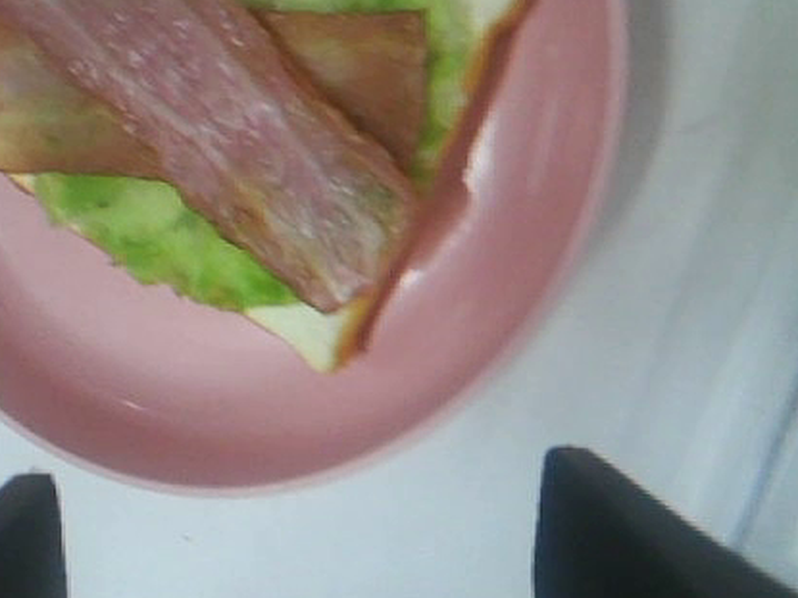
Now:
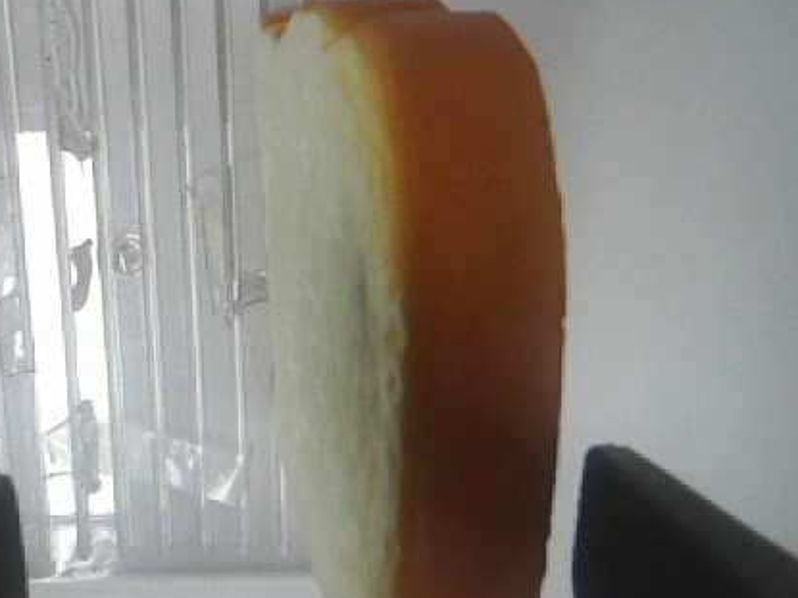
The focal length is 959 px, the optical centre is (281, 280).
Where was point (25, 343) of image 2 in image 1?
out of view
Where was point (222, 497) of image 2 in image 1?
out of view
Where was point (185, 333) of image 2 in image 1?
out of view
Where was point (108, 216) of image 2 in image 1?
out of view
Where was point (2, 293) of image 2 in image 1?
out of view
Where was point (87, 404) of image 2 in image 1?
out of view
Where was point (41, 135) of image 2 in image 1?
out of view
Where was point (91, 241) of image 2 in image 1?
out of view
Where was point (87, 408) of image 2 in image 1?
out of view
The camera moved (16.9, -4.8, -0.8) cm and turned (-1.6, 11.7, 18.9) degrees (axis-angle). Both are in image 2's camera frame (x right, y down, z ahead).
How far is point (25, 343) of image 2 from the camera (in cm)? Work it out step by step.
Match in image 1: out of view, so can't triangulate
Depth by eye ≈ 26.5 cm
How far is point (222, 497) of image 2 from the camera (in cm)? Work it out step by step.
Match in image 1: out of view, so can't triangulate
Depth by eye ≈ 27.3 cm
